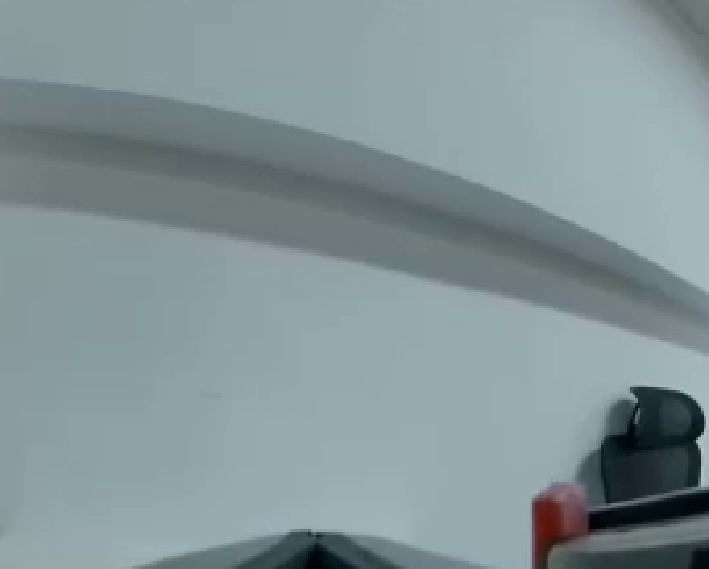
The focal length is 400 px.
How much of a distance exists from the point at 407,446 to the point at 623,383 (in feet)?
2.525

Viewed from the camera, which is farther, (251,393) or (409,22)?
(409,22)

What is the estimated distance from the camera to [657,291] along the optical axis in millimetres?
1163

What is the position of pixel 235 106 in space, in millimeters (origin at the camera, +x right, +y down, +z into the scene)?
(-176, -275, 575)

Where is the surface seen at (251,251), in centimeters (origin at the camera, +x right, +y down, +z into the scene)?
(-18.3, -6.1, 69.8)

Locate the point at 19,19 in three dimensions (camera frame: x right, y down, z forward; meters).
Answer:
(-0.517, -0.448, 0.461)

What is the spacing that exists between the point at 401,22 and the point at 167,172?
538mm

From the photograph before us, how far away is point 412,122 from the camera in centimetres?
69.5

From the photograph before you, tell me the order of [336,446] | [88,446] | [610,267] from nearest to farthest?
[88,446]
[336,446]
[610,267]

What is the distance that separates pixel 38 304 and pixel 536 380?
3.465 feet

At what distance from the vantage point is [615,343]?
1065mm

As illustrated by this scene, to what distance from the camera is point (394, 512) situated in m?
0.719

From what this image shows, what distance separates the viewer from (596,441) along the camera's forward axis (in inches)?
38.74

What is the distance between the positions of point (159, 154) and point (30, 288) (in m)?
0.325

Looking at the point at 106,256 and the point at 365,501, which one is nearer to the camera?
the point at 106,256

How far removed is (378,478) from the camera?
0.718 m

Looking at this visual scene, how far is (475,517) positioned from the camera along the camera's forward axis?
79.2cm

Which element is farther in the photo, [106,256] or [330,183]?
[330,183]

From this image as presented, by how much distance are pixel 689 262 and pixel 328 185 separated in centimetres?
112.1

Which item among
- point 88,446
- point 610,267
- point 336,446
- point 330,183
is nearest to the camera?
point 88,446

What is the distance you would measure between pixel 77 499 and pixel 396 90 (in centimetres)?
89.9

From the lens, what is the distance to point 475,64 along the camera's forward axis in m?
0.793

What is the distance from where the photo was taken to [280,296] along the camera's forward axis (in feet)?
2.314
